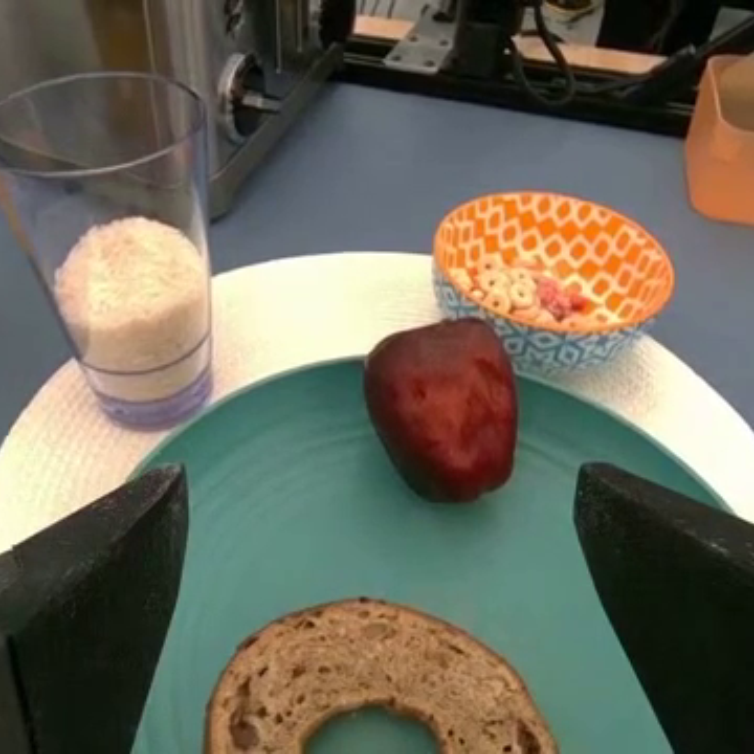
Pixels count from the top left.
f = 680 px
dark red fruit position in the image - [447, 409]
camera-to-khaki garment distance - not in view
pixel of the bagel - [371, 681]
